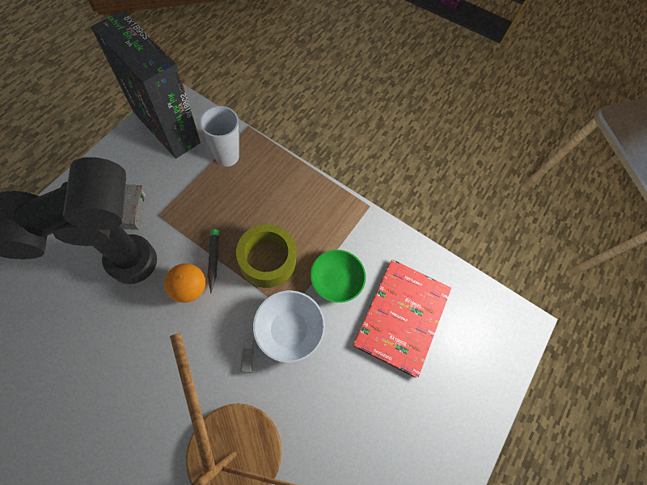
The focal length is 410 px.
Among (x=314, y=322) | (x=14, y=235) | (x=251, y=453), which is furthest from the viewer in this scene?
(x=314, y=322)

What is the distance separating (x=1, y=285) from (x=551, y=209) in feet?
5.80

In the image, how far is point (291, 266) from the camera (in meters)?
0.71

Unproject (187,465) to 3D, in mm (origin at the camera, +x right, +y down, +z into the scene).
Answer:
(-205, 335, 618)

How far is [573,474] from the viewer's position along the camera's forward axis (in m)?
1.29

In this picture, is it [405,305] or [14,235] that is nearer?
[14,235]

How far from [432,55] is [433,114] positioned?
0.35 metres

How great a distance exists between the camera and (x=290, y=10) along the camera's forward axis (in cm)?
195.4

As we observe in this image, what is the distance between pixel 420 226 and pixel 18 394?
4.259 feet

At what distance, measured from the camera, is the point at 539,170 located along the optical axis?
1.56m

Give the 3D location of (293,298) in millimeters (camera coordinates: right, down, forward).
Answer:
(-53, 98, 718)

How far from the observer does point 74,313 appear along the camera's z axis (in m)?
0.70

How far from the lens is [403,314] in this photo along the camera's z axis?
733 millimetres

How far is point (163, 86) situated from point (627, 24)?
8.214 feet

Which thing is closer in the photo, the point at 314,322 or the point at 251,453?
the point at 251,453

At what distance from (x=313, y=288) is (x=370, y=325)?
123mm

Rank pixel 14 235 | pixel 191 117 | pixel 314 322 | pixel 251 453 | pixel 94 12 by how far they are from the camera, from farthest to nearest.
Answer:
pixel 94 12, pixel 191 117, pixel 314 322, pixel 251 453, pixel 14 235

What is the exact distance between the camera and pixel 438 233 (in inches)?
61.98

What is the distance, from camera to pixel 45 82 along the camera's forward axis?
1673mm

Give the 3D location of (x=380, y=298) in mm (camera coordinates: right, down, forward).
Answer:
(103, 101, 741)

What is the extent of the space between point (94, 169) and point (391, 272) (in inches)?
19.77

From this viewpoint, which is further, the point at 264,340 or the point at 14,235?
the point at 264,340

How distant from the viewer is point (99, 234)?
1.789ft
